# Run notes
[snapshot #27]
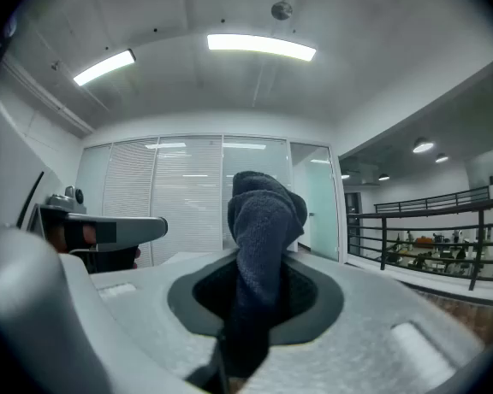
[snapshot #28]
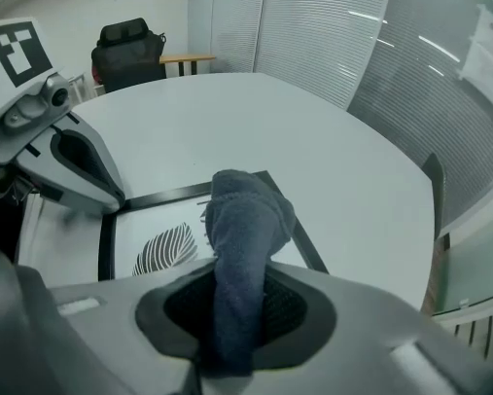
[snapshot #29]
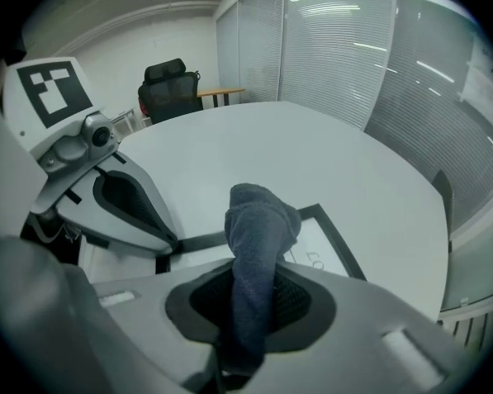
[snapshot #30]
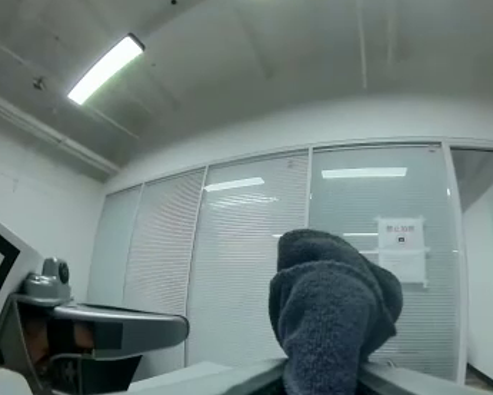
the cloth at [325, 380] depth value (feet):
0.2
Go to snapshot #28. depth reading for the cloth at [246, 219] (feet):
0.3
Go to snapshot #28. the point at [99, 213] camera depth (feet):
0.4
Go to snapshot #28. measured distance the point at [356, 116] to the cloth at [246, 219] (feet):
4.0
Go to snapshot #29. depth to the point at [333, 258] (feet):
0.4
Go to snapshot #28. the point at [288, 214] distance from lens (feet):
0.4
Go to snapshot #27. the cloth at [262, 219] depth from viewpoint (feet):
0.3
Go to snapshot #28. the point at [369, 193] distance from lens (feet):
0.7
